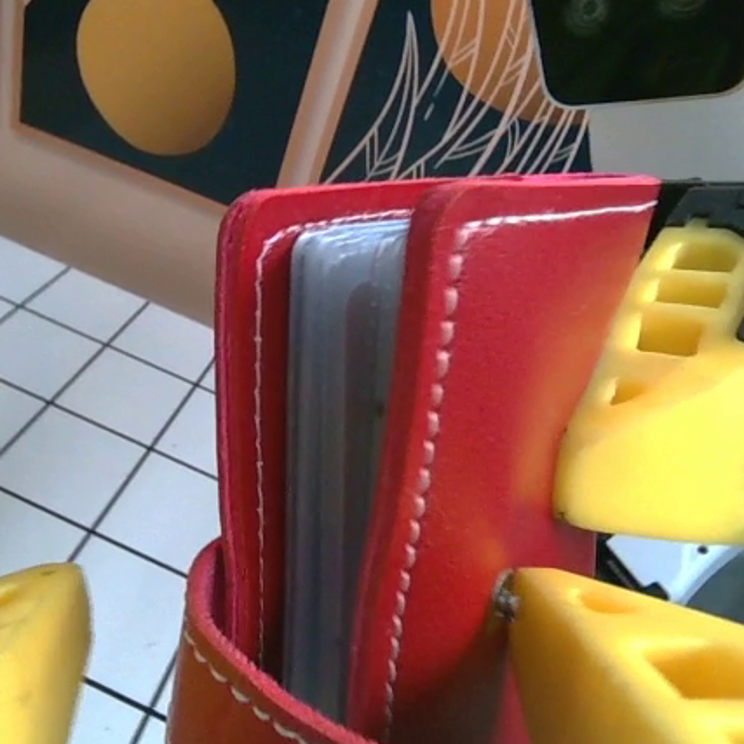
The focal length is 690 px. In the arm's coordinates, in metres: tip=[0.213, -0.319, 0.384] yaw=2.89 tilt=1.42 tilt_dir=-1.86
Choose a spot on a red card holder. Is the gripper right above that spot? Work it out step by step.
Red card holder: pixel (521, 265)
Where the gripper would land: (297, 599)
Gap right in the picture ~ 0.010 m
Gap up in the picture ~ 0.008 m
Picture right, in the arm's axes = (cos(yaw), sin(yaw)) = (cos(2.89), sin(2.89)) = (-0.969, 0.249)
Picture up, in the arm's axes = (-sin(yaw), cos(yaw)) = (-0.249, -0.969)
Move = gap right * picture right + gap up * picture up = 0.010 * (-0.969, 0.249) + 0.008 * (-0.249, -0.969) = (-0.012, -0.005) m
Goal = tip + move = (0.213, -0.319) + (-0.012, -0.005) = (0.201, -0.324) m
Distance to move = sqrt((-0.012)**2 + (-0.005)**2) = 0.013 m
Lined up (within 0.02 m)? 0.013 < 0.02, so yes
